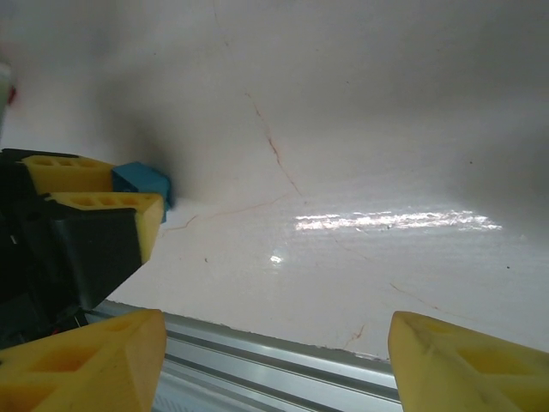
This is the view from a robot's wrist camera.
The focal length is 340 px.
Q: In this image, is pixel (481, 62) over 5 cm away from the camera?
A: yes
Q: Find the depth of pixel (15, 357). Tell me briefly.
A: That's 6.5 cm.
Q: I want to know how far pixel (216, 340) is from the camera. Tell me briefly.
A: 25.4 cm.
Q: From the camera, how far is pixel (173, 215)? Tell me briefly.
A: Estimated at 22.6 cm.
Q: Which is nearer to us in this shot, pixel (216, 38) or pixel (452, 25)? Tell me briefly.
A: Pixel (452, 25).
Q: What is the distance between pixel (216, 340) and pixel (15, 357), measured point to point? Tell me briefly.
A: Best guess: 20.2 cm.
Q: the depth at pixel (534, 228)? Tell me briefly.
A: It's roughly 11.5 cm from the lens.
